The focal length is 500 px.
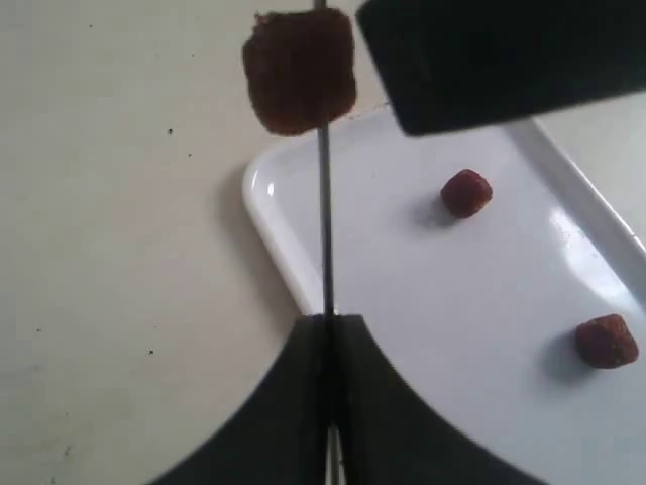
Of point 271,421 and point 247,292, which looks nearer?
point 271,421

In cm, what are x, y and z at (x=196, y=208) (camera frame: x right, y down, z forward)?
(-7.0, -0.6, 27.8)

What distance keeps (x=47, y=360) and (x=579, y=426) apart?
0.262 metres

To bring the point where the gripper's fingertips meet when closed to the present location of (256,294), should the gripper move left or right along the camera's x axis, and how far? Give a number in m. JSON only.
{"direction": "left", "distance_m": 0.035}

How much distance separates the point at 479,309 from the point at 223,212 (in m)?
0.151

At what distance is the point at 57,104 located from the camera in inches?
11.65

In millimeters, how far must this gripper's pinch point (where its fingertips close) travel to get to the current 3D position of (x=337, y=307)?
145

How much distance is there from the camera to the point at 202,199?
0.281 meters

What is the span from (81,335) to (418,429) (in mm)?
218

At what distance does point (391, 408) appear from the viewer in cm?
7.7

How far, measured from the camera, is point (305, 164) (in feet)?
0.973

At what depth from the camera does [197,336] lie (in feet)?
0.818

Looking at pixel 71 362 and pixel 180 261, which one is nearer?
pixel 71 362

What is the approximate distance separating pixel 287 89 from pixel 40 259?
0.212 metres

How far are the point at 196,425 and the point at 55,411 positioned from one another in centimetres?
6.4

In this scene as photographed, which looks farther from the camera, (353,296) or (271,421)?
(353,296)

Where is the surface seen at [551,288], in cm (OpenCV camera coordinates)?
(13.0, 3.8, 28.2)

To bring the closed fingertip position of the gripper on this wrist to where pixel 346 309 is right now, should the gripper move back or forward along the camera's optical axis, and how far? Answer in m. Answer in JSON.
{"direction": "forward", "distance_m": 0.144}

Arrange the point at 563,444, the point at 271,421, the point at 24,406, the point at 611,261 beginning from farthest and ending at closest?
the point at 611,261
the point at 563,444
the point at 24,406
the point at 271,421

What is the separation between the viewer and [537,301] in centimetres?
27.8

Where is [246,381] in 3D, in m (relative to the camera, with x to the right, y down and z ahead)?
(-0.036, 0.079, 0.243)

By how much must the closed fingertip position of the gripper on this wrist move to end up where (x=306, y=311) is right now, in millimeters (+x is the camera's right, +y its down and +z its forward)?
(-9, 15, 136)

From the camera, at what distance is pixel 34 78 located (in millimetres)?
302

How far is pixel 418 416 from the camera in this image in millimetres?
74

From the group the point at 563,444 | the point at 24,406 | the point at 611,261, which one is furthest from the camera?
the point at 611,261

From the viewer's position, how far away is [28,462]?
0.219 meters

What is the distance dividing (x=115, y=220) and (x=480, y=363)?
0.208 meters
